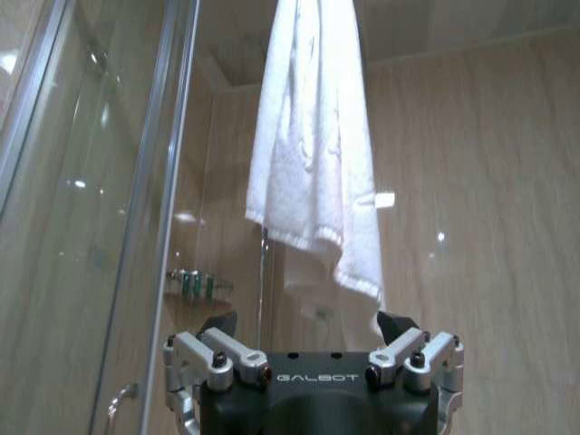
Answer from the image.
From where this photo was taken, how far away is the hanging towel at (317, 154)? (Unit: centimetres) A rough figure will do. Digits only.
58

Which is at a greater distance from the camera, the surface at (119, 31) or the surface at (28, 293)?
surface at (119, 31)

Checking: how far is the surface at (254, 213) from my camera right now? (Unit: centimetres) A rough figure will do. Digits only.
63

